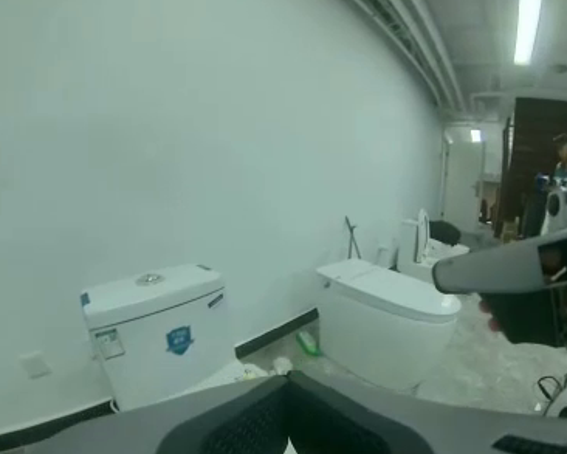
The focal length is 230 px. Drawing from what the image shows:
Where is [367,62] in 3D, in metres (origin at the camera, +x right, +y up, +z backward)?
(0.678, 1.365, -1.710)

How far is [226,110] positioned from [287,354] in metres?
1.275

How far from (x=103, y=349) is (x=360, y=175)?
181.5 cm

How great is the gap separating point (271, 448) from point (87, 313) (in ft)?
1.527

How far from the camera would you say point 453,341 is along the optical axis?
4.027 feet

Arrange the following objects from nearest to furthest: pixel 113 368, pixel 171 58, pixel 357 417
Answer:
pixel 357 417
pixel 113 368
pixel 171 58

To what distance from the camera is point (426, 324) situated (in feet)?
2.522

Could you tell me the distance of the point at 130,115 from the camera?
69.5 centimetres

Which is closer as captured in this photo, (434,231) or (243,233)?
(243,233)

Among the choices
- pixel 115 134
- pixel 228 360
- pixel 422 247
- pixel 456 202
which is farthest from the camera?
pixel 456 202

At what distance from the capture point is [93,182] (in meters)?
0.638

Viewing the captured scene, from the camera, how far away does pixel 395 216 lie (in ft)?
7.785

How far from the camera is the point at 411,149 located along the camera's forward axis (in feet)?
8.275

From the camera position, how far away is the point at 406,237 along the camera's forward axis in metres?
1.747

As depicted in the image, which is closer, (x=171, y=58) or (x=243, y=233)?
(x=171, y=58)

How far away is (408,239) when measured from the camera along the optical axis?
1.734 meters

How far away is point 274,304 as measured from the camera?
1289mm

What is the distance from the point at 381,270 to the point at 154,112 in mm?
1276

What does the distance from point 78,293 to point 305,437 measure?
88.8 centimetres

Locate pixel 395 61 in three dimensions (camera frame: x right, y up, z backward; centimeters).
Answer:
(113.2, 173.8, -208.0)

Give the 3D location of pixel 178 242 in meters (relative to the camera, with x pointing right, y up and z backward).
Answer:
(-0.411, -0.054, -0.875)

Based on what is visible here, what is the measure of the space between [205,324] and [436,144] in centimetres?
418.9

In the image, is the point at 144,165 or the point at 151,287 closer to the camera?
the point at 151,287
